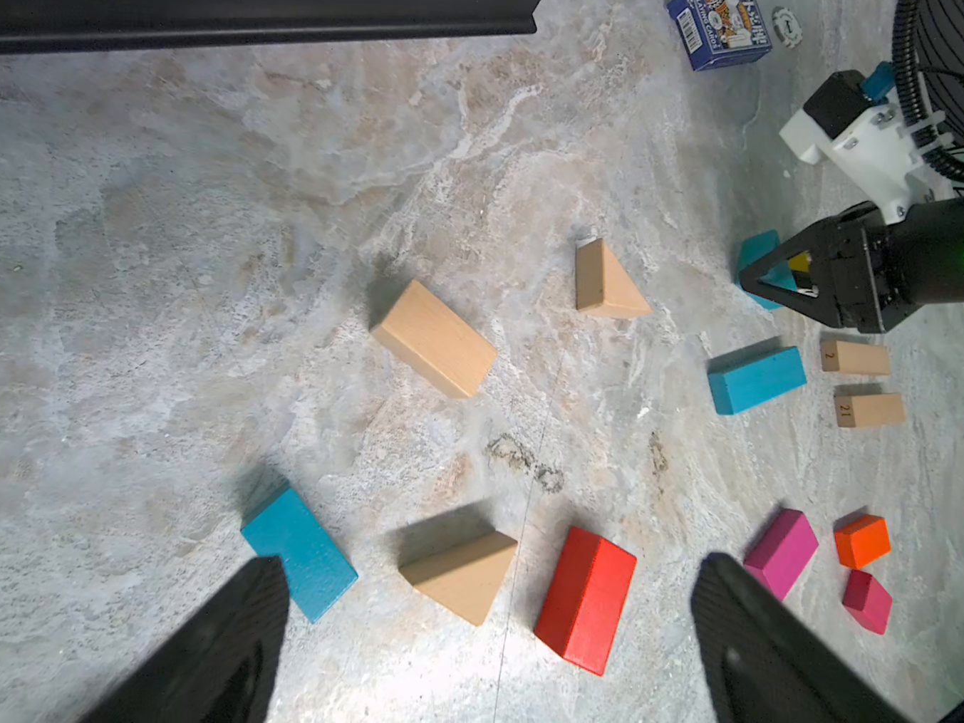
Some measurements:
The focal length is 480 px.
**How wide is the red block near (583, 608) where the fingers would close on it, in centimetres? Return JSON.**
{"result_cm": 3.8}

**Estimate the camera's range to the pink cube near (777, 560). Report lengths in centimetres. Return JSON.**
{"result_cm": 33.4}

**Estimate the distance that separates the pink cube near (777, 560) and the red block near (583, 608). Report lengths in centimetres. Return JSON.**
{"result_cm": 17.4}

